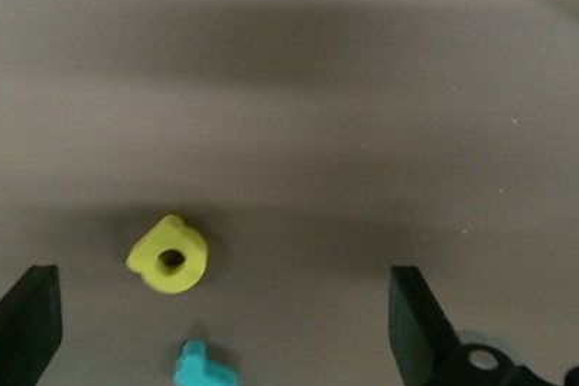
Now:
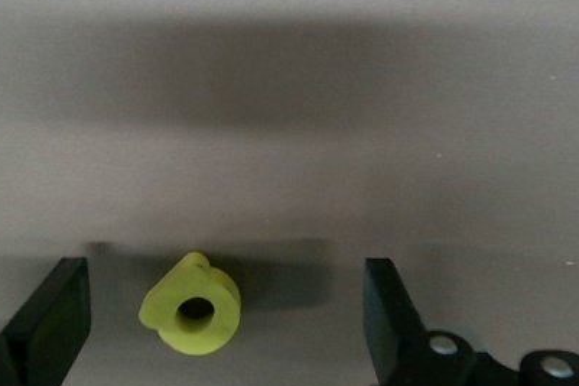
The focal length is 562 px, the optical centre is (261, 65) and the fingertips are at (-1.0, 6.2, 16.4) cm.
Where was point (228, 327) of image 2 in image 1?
[196, 272]
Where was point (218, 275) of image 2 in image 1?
[190, 233]
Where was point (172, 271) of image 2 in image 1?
[154, 228]
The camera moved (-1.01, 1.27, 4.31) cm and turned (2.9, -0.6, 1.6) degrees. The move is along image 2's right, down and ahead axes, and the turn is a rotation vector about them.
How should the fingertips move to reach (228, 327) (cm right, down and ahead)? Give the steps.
In image 1: (196, 272)
Lens distortion: small
With the camera's turn undone = (196, 272) rotated by (-2.9, 0.6, -1.6) degrees = (207, 306)
Shift in x = 207 - 228 = -21 px
Pixels from centre = 207 - 261 = -54 px
Depth = (focal length · move right - pixels from centre · move ahead) / shift = (562 · (-1.01) - (-54) · 4.31) / (-21) = (-567.62 - (-232.74)) / (-21) = -334.88 / (-21) = 15.9 cm
Right of the camera = (x - centre x) · depth / focal length = (228 - 261) · 15.9 / 562 = -0.9 cm
Down from the camera = (y - centre y) · depth / focal length = (327 - 65) · 15.9 / 562 = 7.4 cm
From the fingertips = (right, down, depth) - fingertips = (-0.9, 7.4, 15.9) - (-1.0, 6.2, 16.4) = (0.1, 1.2, -0.5) cm
Would the fingertips close on that exact spot? maybe
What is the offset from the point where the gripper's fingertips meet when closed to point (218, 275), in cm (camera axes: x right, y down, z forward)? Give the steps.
In image 1: (190, 233)
Lens distortion: small
With the camera's turn undone = (190, 233) rotated by (-2.9, 0.6, -1.6) degrees = (200, 266)
Shift in x = 200 - 218 = -18 px
Pixels from centre = 200 - 261 = -61 px
Depth = (focal length · move right - pixels from centre · move ahead) / shift = (562 · (-1.01) - (-61) · 4.31) / (-18) = (-567.62 - (-262.91)) / (-18) = -304.71 / (-18) = 16.9 cm
Right of the camera = (x - centre x) · depth / focal length = (218 - 261) · 16.9 / 562 = -1.3 cm
Down from the camera = (y - centre y) · depth / focal length = (275 - 65) · 16.9 / 562 = 6.3 cm
From the fingertips = (right, down, depth) - fingertips = (-1.3, 6.3, 16.9) - (-1.0, 6.2, 16.4) = (-0.3, 0.1, 0.5) cm
Would the fingertips close on that exact spot? yes
